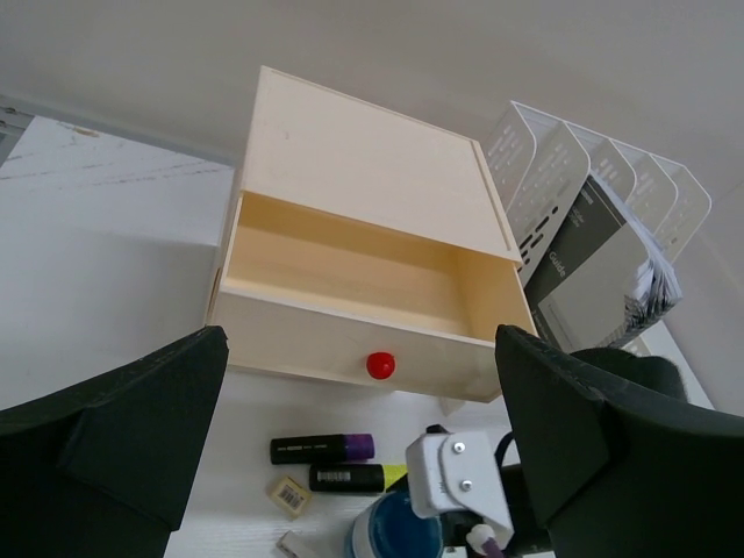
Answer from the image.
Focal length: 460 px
Is the red knob less than 29 cm away from the gripper tips or not?
yes
For alignment with the blue-lidded jar, would you move the gripper left or right?
right
gripper pushed 50 cm where it points... still short of the drawer located at (370, 241)?
no
